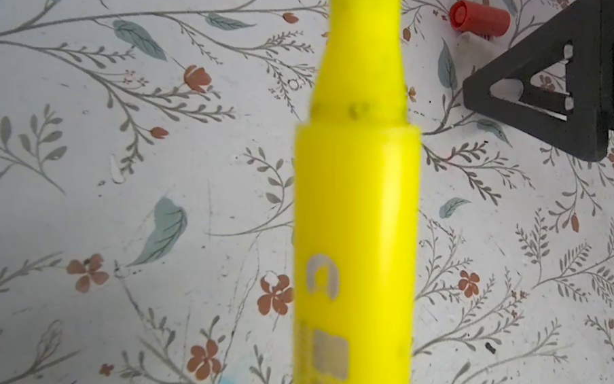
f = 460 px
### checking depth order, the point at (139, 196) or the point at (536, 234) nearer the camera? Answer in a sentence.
When the point at (139, 196) and the point at (536, 234) are compared by distance to the camera, the closer is the point at (139, 196).

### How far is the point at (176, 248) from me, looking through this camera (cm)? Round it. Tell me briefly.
The camera is separated from the point at (176, 248) by 18cm.

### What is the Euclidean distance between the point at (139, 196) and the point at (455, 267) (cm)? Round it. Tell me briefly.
The point at (139, 196) and the point at (455, 267) are 15cm apart.

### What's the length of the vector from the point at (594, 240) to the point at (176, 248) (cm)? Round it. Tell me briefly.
Straight-line distance, the point at (594, 240) to the point at (176, 248): 26cm.

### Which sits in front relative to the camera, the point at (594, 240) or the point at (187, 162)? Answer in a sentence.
Checking the point at (594, 240) against the point at (187, 162), the one with less depth is the point at (187, 162).

